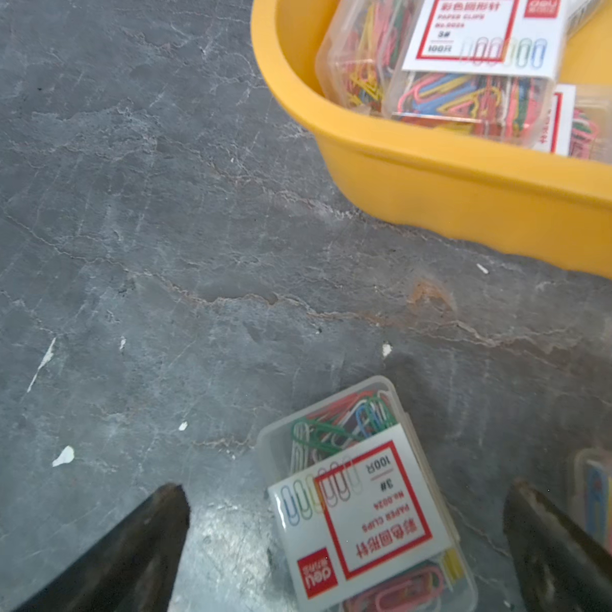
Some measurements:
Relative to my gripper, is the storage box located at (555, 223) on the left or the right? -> right
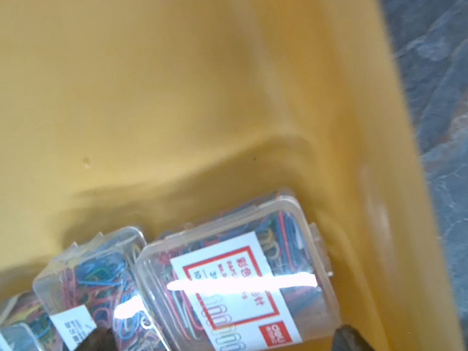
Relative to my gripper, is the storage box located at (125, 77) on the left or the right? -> left
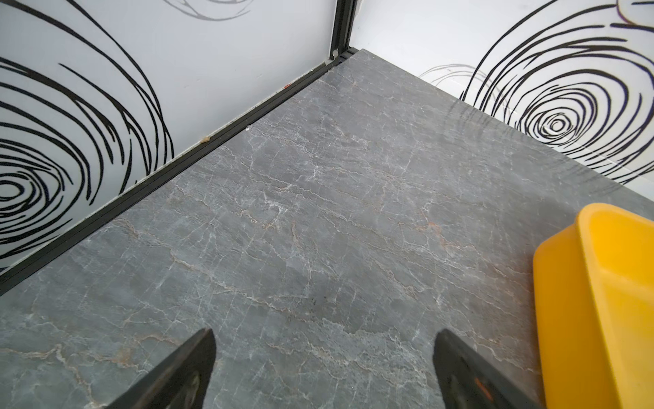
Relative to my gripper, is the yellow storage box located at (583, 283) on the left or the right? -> right
